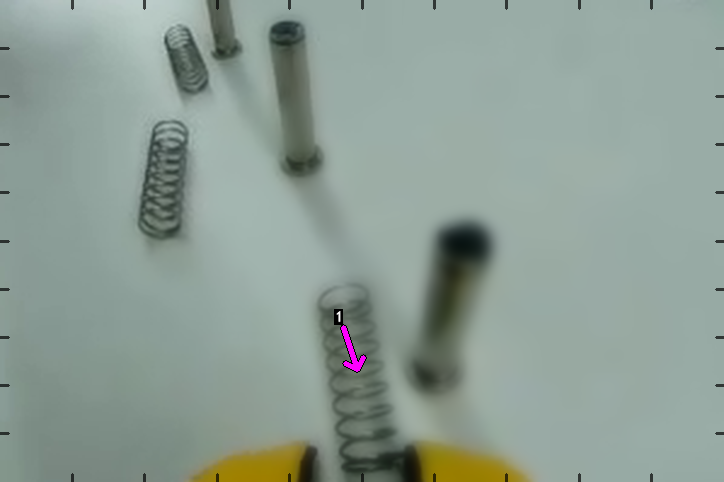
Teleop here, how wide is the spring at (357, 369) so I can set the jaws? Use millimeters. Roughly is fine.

16 mm

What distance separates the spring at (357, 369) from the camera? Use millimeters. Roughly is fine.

139 mm

